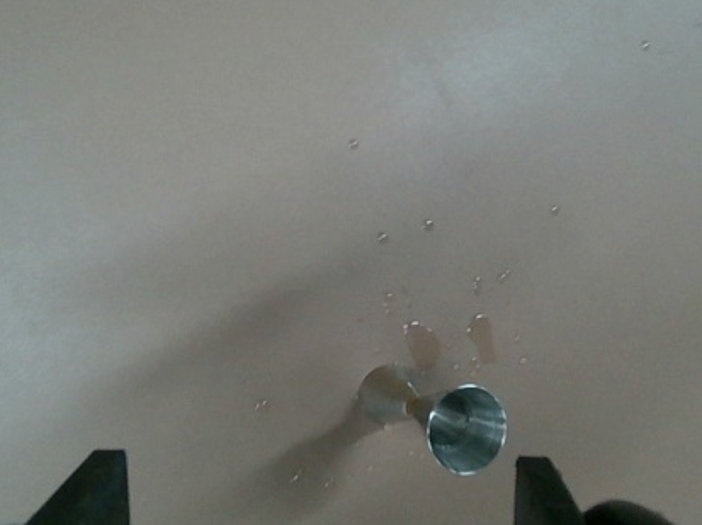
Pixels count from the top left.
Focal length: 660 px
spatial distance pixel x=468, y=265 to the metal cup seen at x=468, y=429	15.4 cm
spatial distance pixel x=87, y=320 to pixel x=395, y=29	29.4 cm
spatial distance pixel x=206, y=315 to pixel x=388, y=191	15.5 cm
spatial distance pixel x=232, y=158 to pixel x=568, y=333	29.3 cm
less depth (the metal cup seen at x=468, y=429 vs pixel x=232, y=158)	The metal cup seen at x=468, y=429
